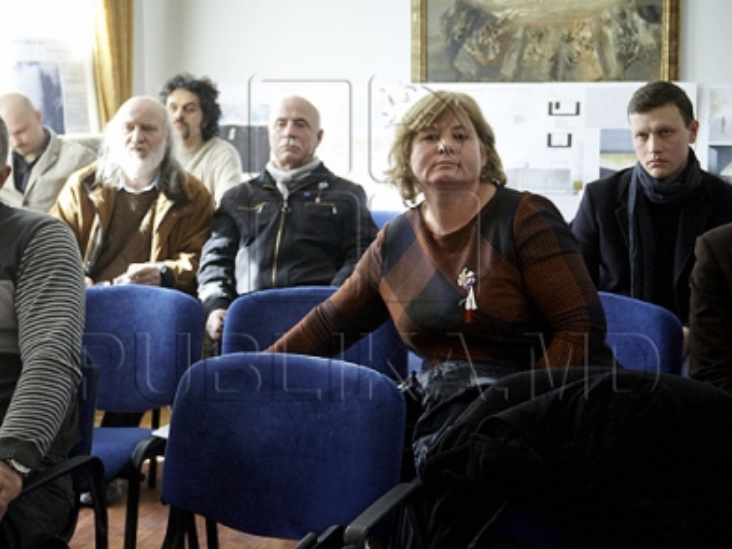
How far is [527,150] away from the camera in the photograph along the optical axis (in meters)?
6.32

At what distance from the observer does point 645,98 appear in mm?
3055

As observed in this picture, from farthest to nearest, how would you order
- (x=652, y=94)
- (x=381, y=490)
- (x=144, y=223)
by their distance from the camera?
(x=144, y=223) → (x=652, y=94) → (x=381, y=490)

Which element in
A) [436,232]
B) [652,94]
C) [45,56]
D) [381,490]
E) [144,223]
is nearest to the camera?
[381,490]

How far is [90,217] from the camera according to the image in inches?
150

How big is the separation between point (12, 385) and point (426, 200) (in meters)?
1.03

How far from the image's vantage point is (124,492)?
354cm

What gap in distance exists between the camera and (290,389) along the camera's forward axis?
203 centimetres

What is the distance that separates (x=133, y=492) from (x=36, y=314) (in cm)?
52

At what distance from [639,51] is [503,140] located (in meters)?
0.99

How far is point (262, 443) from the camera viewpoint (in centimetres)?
201

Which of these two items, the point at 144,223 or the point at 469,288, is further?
the point at 144,223

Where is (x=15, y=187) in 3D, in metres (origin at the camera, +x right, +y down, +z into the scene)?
(-1.52, -0.38, 4.35)

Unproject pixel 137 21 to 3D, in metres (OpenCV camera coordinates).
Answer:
(-1.54, -1.70, 6.67)

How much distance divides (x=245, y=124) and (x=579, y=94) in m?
2.20

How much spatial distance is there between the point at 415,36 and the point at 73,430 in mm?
4689

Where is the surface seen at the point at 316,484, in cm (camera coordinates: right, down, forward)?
(-10, 41, 197)

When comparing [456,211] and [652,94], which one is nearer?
[456,211]

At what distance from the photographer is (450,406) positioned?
216cm

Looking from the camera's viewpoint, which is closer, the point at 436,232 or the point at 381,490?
the point at 381,490

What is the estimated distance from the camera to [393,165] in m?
2.54

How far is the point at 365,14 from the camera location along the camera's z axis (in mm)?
6482

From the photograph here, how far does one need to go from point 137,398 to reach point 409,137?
105 centimetres
